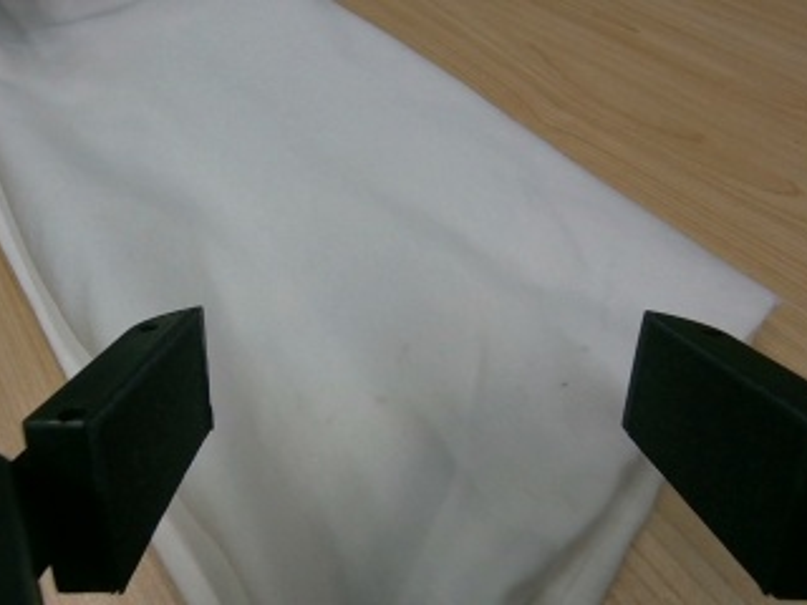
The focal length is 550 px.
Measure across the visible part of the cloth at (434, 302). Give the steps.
Actual size ≈ 23.2 cm
Opposite edges: (31, 302), (772, 302)
Apparent size = 772 - 31 = 741 px
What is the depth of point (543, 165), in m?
0.207
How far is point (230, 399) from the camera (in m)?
0.154
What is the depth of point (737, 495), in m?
0.074
